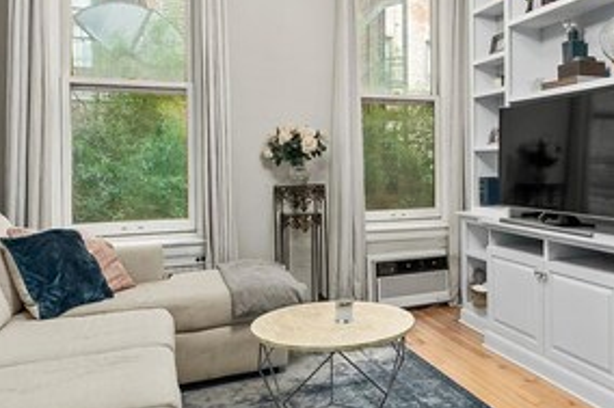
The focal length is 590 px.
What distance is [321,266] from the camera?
14.5 ft

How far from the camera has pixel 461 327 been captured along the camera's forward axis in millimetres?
4071

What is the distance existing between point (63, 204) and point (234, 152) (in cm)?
108

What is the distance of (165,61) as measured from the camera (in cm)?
429

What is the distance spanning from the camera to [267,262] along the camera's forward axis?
3.99 metres

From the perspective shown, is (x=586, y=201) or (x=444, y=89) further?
(x=444, y=89)

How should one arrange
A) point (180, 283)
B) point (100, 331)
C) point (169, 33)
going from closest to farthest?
point (100, 331) < point (180, 283) < point (169, 33)

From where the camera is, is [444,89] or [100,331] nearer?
[100,331]

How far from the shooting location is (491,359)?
3389 millimetres

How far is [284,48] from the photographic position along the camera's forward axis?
4349mm

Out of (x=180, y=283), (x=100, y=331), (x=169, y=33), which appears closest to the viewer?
(x=100, y=331)

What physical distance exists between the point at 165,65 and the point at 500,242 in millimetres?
2561

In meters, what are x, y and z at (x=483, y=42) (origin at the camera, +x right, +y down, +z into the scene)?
(1.32, -1.22, 4.19)

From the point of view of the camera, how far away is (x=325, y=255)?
4425mm

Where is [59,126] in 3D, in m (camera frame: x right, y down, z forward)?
(-1.50, -0.51, 4.14)

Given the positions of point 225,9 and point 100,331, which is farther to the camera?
point 225,9

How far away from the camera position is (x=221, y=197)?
13.6 ft

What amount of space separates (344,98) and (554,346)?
230 cm

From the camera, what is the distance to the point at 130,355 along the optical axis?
8.00ft

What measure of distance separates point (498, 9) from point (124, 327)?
10.2 feet

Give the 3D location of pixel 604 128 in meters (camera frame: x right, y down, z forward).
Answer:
(1.49, -0.37, 2.71)

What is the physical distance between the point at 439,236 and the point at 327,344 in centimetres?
261

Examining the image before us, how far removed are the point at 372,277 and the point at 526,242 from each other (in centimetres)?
135
